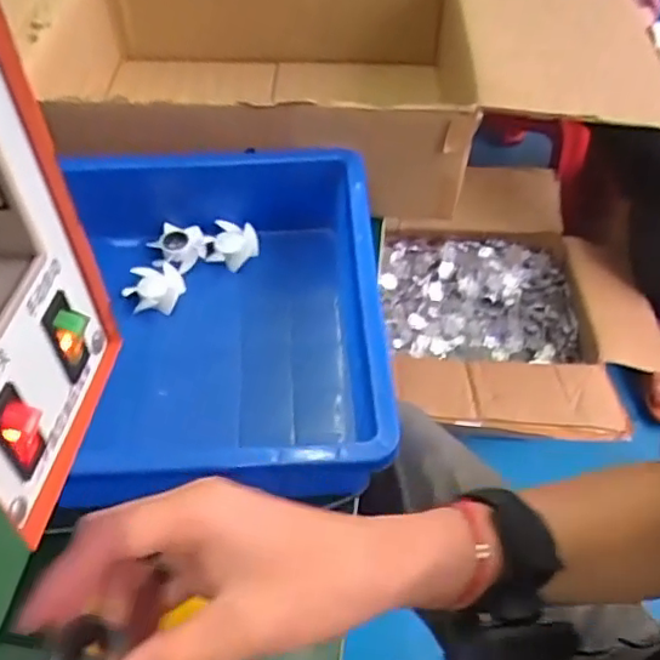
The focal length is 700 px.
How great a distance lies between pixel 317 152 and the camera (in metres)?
0.572

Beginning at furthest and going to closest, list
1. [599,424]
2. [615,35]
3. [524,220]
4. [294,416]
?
[524,220]
[615,35]
[599,424]
[294,416]

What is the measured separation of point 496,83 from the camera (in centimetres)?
110.2

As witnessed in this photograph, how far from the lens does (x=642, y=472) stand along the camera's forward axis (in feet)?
1.291

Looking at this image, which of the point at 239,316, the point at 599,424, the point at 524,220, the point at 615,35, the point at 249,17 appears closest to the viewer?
the point at 239,316

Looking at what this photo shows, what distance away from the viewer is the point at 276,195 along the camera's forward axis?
0.601 m

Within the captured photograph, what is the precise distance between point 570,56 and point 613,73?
185mm

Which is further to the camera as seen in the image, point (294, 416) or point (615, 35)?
point (615, 35)

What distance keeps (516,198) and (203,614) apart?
4.544 ft

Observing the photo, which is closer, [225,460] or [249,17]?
[225,460]

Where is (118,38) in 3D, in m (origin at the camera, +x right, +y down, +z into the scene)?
(-0.233, -0.321, 0.771)

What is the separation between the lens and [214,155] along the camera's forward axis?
567mm

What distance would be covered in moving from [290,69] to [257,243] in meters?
0.306

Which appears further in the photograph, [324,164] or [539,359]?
[539,359]

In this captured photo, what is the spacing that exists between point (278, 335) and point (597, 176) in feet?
3.515

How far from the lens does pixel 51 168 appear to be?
0.656 ft

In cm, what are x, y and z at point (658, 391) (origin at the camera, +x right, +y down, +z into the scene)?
(63.6, 11.9, 135.6)

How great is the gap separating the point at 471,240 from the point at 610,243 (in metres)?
0.281

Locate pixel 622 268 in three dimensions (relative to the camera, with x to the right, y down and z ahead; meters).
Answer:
(0.596, -0.125, 1.423)

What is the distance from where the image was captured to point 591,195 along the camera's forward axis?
142.4 cm

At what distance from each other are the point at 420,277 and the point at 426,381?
1.382ft

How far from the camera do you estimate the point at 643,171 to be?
55.03 inches

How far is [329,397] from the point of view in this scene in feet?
1.701
